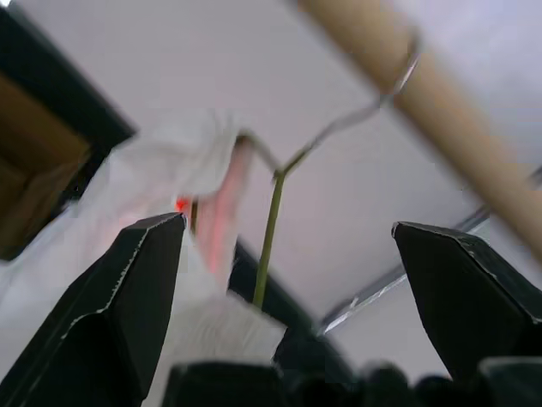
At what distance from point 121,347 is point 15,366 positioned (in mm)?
16

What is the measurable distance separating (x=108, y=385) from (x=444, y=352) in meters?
0.072

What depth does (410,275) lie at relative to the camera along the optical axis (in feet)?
0.317

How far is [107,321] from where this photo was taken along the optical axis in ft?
0.197

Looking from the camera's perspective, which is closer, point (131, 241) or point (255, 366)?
point (255, 366)

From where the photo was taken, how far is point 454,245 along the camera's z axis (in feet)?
0.249

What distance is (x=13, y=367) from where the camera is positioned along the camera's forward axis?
0.052 metres

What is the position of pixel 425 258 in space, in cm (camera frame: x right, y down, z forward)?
(4.0, 1.4, 8.7)

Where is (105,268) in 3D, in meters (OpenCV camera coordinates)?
(-0.032, 0.013, 0.065)

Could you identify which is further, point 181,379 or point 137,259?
point 137,259

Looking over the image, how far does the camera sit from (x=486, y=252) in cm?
7.3

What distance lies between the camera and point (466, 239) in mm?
77

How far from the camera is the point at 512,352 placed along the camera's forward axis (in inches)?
2.46

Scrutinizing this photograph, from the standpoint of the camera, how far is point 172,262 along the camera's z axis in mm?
97

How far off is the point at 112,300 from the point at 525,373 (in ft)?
0.216

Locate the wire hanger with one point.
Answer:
(340, 128)
